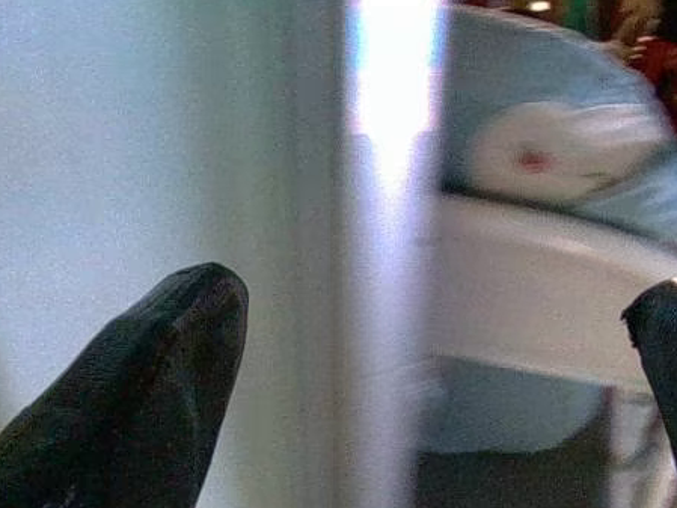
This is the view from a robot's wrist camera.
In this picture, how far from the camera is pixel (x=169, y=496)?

73 millimeters.

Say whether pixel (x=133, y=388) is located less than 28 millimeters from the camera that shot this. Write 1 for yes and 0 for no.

0

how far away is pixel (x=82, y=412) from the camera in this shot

64 millimeters.

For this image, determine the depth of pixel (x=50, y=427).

64 millimeters.

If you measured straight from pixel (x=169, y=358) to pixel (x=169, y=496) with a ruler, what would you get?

17 millimeters.

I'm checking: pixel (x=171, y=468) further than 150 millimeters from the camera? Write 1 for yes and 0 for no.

0

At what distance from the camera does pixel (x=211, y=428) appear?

88 millimeters.

